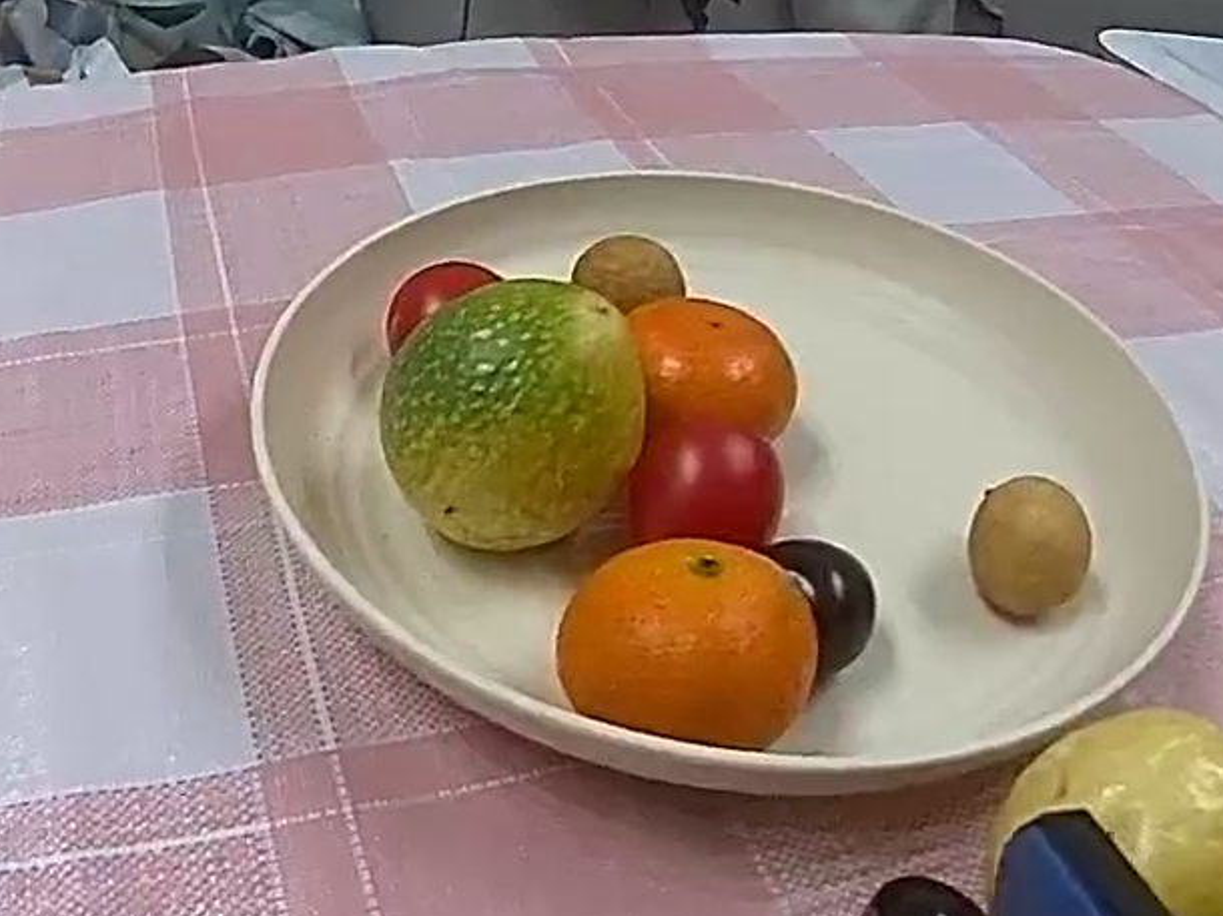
> If the camera were level and pointing due north, would the wide cream-coloured round plate located at (1037, 381) be toward the east or west?
east
> Which image direction, left or right, takes a centred tool away from the pink-and-white checked cloth located at (35, 602)?
right
> Sweeping your eyes across from the left edge, would the wide cream-coloured round plate located at (1037, 381) be seen before or after the midpoint?
after
